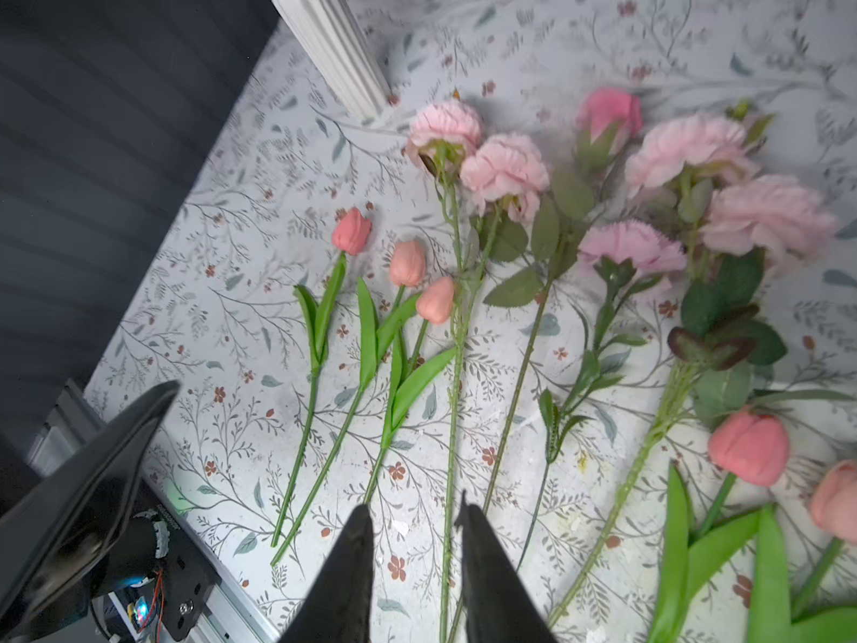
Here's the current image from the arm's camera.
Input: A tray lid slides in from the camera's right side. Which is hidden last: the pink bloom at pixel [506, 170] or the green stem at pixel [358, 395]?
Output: The green stem
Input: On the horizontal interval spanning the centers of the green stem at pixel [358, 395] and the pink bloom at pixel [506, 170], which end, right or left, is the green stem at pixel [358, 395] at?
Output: Left
